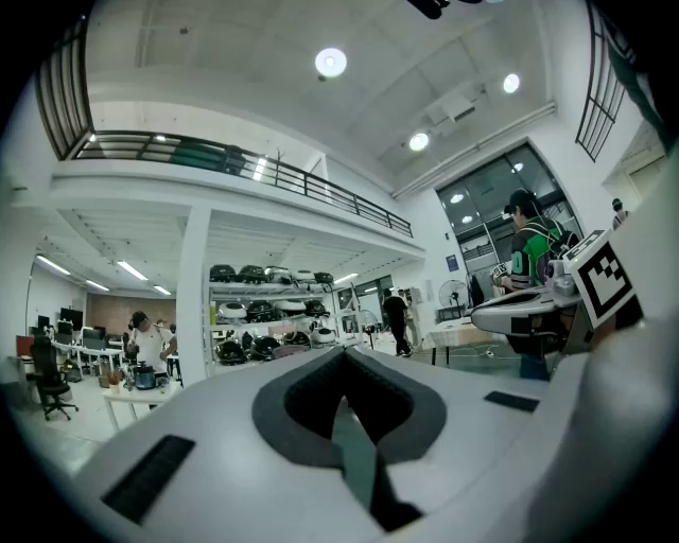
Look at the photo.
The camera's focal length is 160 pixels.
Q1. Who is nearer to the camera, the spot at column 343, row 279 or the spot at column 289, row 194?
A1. The spot at column 289, row 194 is in front.

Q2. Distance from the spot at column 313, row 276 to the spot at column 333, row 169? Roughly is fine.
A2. The distance is about 3.0 m.

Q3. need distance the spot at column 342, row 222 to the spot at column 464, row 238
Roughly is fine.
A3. Roughly 4.1 m.

